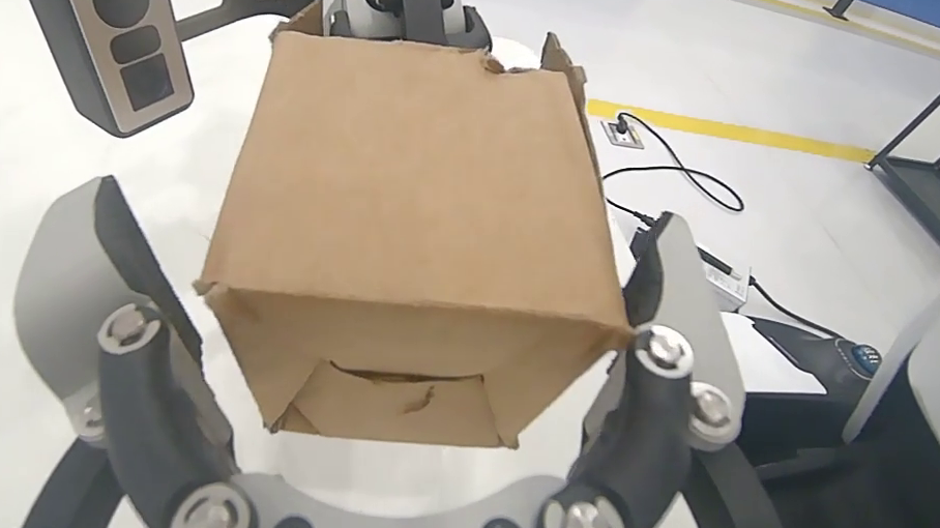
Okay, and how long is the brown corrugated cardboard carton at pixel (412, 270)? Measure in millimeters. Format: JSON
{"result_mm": 107}
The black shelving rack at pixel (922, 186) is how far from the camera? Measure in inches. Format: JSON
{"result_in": 67.3}
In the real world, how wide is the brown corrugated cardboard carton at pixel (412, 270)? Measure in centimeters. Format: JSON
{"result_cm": 7.4}
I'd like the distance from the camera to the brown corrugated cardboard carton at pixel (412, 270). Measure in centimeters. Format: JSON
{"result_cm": 8.8}
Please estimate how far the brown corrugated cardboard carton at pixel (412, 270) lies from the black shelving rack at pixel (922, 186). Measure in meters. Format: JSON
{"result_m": 2.513}
